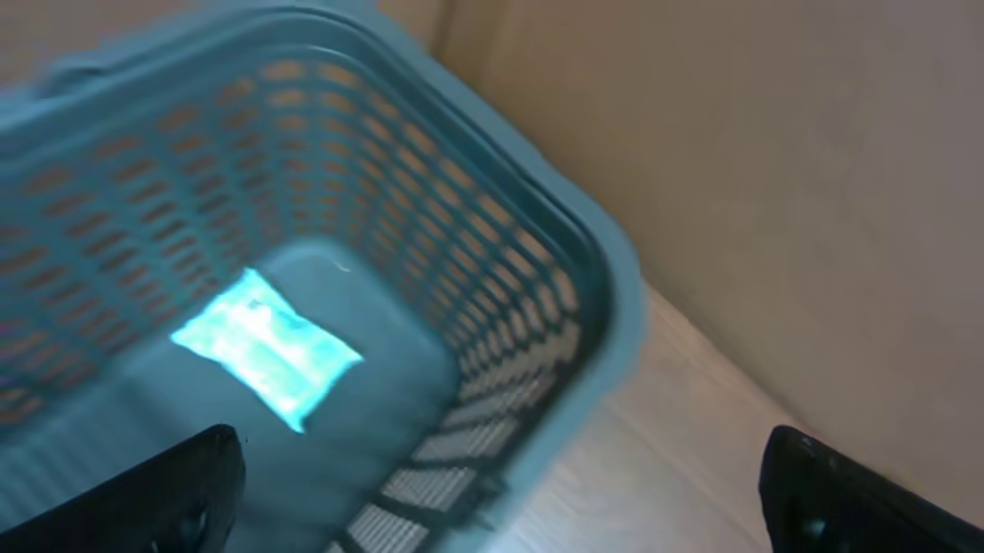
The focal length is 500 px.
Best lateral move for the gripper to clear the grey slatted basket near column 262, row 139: right.
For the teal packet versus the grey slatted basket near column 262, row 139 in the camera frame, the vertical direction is down.
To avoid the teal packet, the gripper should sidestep right.
